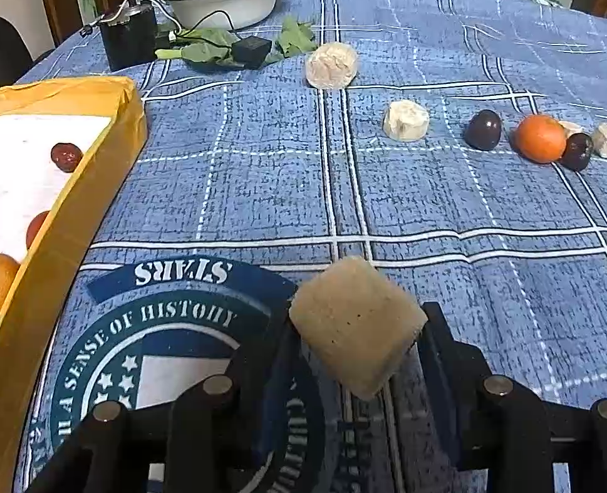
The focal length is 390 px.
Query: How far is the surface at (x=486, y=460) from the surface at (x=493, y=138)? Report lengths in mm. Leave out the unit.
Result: 207
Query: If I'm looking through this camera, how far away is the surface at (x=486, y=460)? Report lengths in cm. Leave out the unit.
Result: 6.5
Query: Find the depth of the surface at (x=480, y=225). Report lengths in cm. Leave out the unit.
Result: 18.6
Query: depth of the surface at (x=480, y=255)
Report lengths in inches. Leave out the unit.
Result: 6.9
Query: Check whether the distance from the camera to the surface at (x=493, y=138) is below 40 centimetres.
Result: yes
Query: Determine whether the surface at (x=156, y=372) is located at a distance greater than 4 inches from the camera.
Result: yes
